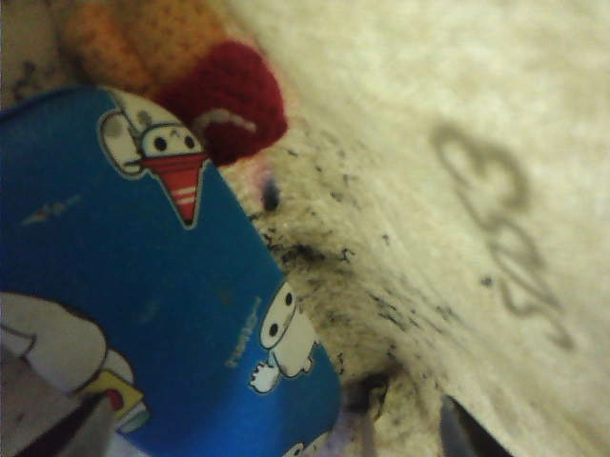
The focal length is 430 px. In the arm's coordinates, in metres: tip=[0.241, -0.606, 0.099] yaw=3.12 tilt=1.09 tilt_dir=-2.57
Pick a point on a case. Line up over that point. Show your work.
Case: at (143, 304)
Where the gripper would land: (197, 382)
Gap right in the picture: about -0.014 m
Gap up in the picture: about 0.021 m
Picture right, in the arm's axes = (cos(yaw), sin(yaw)) = (cos(3.12), sin(3.12)) = (-1.000, 0.022)
Picture up, in the arm's axes = (-sin(yaw), cos(yaw)) = (-0.022, -1.000)
Move = gap right * picture right + gap up * picture up = -0.014 * (-1.000, 0.022) + 0.021 * (-0.022, -1.000) = (0.014, -0.021) m
Goal = tip + move = (0.241, -0.606) + (0.014, -0.021) = (0.255, -0.627) m
Distance to move = sqrt(0.014^2 + (-0.021)^2) = 0.025 m
Lined up to begin with (within 0.02 m)? 0.025 >= 0.02, so no
